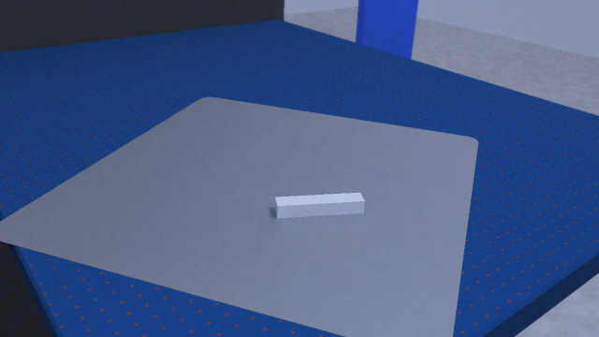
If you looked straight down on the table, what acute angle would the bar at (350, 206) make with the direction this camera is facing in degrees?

~80 degrees

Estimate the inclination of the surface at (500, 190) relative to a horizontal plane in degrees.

~0 degrees

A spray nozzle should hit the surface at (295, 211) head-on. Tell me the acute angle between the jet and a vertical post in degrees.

~90 degrees

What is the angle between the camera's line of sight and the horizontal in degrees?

~27 degrees

